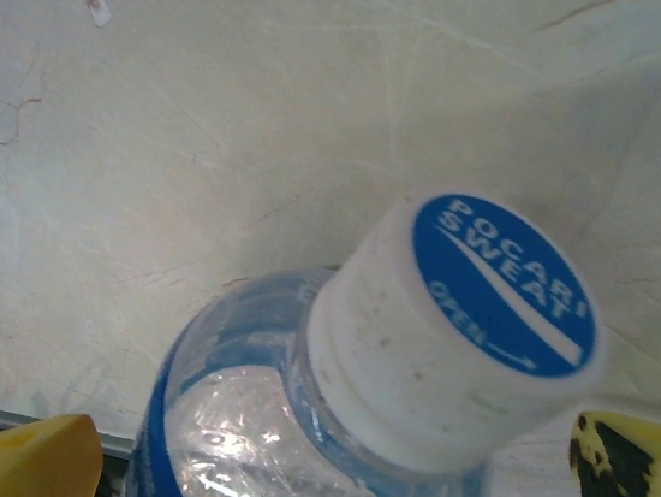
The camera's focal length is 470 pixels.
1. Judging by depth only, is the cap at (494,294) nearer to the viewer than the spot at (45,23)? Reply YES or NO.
YES
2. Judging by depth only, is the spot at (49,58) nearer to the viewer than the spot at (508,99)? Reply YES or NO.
NO
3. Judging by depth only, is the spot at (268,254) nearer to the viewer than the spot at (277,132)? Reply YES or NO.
NO
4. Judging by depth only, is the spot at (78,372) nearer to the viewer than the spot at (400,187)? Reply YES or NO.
NO
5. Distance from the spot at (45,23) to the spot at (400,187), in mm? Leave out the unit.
85
